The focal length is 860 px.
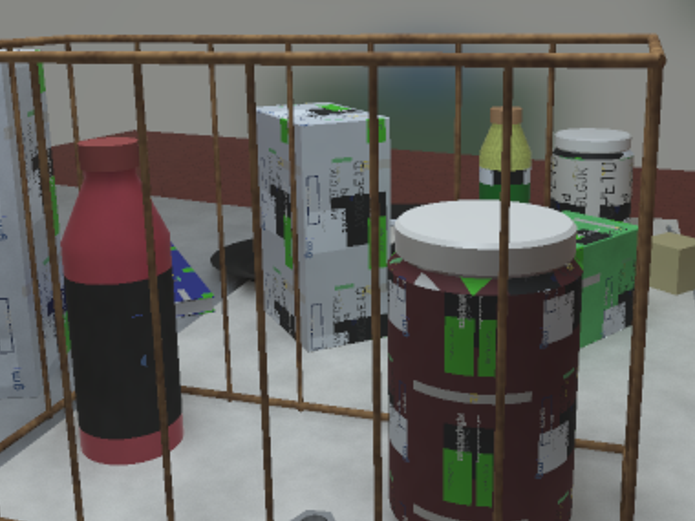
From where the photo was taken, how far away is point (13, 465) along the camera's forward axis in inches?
18.33

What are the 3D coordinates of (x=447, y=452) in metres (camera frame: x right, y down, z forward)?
(0.042, 0.080, 0.365)

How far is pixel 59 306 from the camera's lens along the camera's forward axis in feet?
1.189

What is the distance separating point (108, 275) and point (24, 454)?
12.1cm

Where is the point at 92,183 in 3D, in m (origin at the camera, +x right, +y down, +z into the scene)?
(-0.129, -0.039, 0.434)

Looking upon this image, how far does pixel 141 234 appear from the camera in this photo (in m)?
0.436

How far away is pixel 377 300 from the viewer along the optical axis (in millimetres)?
314

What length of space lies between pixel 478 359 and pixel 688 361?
285mm

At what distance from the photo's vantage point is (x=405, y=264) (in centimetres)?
36.6

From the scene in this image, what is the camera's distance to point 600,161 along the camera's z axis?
83.6 centimetres

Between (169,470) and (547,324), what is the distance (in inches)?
6.66

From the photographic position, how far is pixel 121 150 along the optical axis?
16.91 inches

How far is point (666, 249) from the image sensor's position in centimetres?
69.3

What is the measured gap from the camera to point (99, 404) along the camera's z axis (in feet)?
1.489

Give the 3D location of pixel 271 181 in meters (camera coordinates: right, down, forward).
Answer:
(-0.055, -0.057, 0.620)
